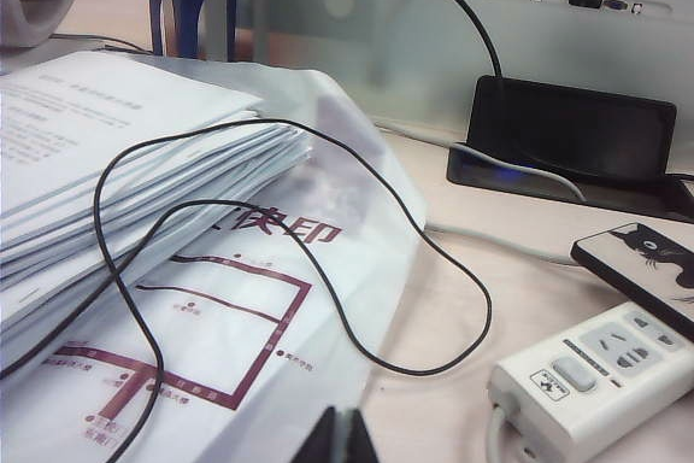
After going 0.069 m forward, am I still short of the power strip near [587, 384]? Yep.
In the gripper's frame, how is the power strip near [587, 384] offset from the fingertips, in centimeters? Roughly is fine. Move 11 cm to the right, 14 cm down and 14 cm forward.
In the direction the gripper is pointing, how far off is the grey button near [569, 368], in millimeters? That'd be 148 mm.
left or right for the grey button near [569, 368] Right!
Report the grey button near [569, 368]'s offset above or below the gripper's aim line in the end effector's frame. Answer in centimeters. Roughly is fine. In the gripper's own frame, the vertical correction needed to align with the grey button near [569, 368] is 14 cm down.
